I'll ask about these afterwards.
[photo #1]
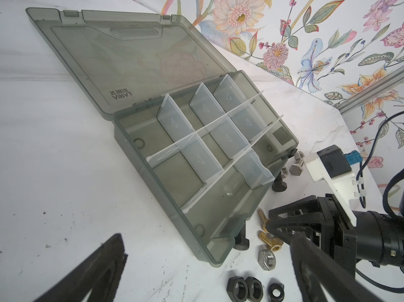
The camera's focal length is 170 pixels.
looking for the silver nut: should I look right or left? Right
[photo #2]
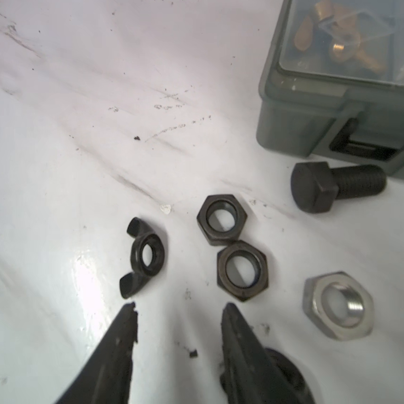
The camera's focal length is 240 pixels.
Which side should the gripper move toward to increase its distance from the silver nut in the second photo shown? Left
